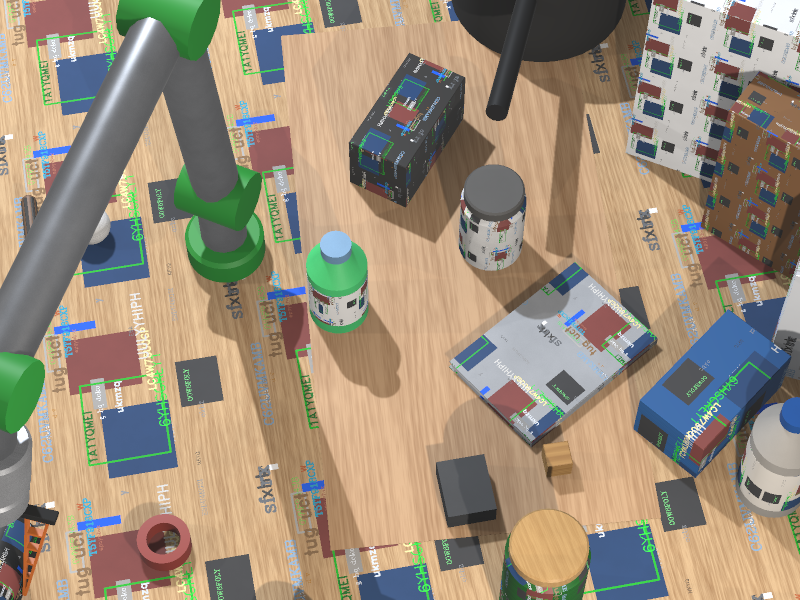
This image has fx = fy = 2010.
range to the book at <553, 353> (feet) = 6.5
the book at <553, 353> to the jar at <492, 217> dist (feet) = 0.5
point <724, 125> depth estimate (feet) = 6.6
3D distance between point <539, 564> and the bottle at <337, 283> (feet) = 1.2
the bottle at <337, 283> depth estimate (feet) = 6.3
